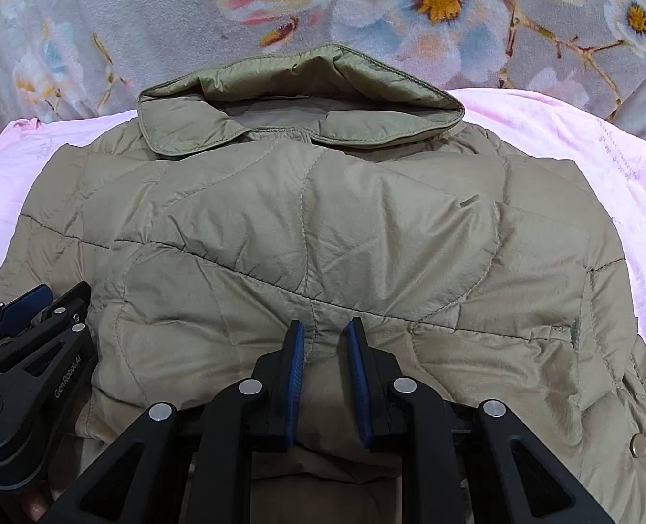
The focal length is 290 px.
What's the distance between the surface at (x=262, y=73) and the surface at (x=327, y=317)? (in cm) Tell me briefly. -> Estimated: 19.7 centimeters.
Quick check: how far is the surface at (x=156, y=280) from the surface at (x=501, y=390)? (in cm) Tell me briefly. -> Somewhere around 14.5 centimeters.
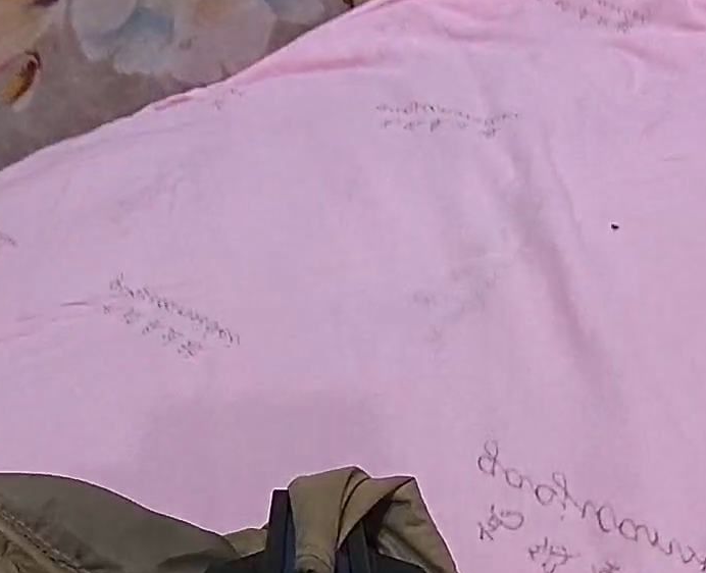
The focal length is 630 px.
What's the distance between the surface at (x=264, y=315) and the surface at (x=418, y=289)? (in cm) Tell me briefly. -> Estimated: 7.1 centimeters.
Quick check: how far is the surface at (x=312, y=567) from the surface at (x=487, y=68)? (in cm) Tell me briefly. -> Somewhere around 39.3 centimeters.
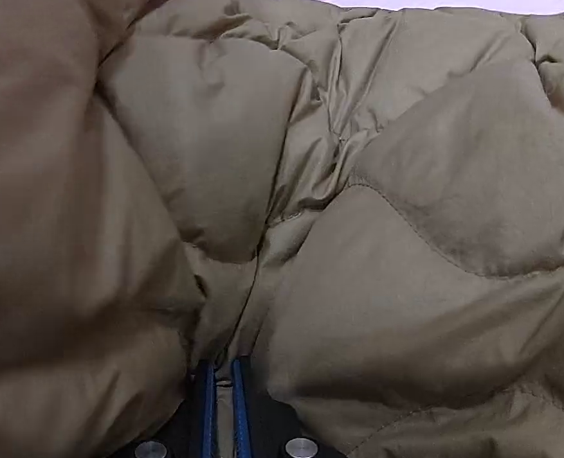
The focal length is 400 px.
What's the distance between the surface at (x=19, y=444) and the surface at (x=354, y=0)? (in cm) Tell me briefly. -> Estimated: 43.3 centimeters.
Quick check: how far is the surface at (x=95, y=407) from the surface at (x=107, y=406)? (in cm) Tell me briefly. -> Somewhere around 0.3 centimeters.
